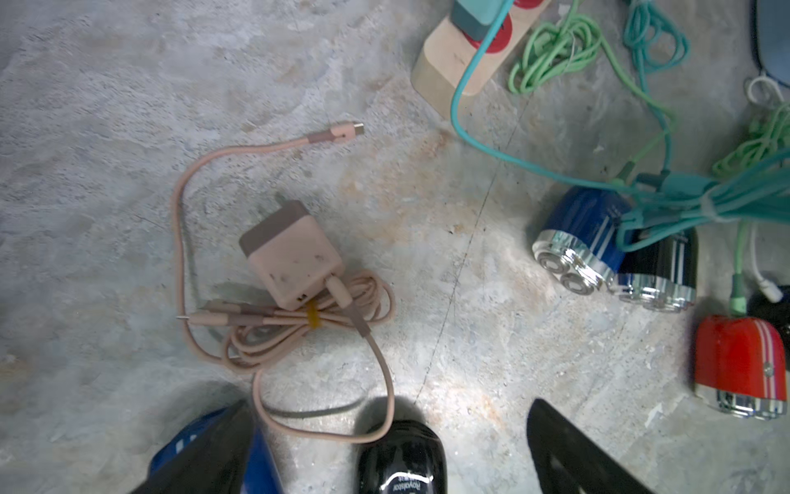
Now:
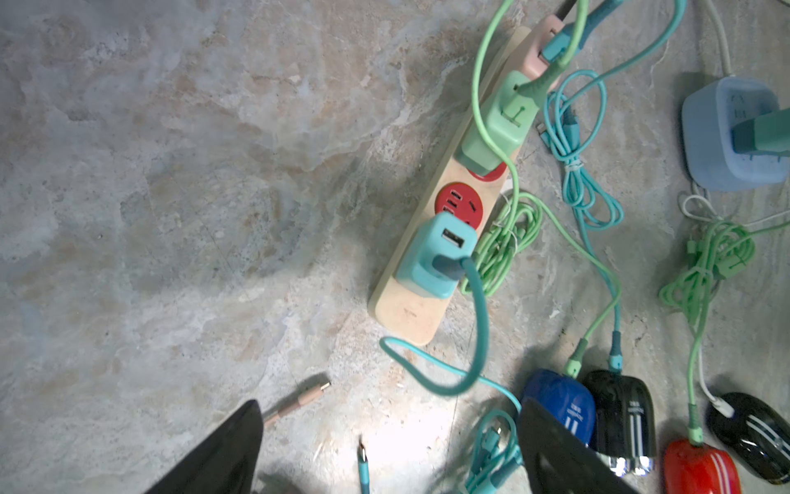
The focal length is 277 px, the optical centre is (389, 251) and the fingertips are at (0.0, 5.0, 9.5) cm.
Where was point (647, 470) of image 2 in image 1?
[684, 302]
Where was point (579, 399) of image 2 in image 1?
[618, 201]
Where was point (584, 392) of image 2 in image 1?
[625, 200]
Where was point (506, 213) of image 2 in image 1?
[563, 19]
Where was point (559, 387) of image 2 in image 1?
[597, 195]
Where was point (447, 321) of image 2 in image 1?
[487, 117]
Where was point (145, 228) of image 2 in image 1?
out of view
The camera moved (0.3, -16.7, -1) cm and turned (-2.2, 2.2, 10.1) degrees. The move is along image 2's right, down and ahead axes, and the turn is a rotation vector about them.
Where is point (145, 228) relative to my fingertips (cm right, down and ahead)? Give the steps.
Match in image 1: out of view, so can't triangulate
Depth by eye ≈ 18.4 cm
Right of the camera ≈ -16.3 cm
Down from the camera ≈ -1.4 cm
Offset = (right, down, depth) - fingertips = (-16.3, -1.4, 18.4) - (0.0, 5.0, 9.5) = (-16.3, -6.4, 8.9) cm
Between the fingers? no
